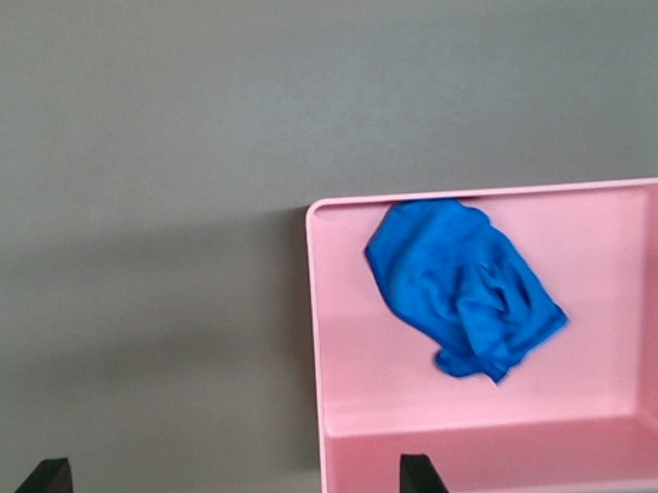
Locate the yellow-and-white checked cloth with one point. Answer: I can't spot any yellow-and-white checked cloth.
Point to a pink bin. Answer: (501, 459)
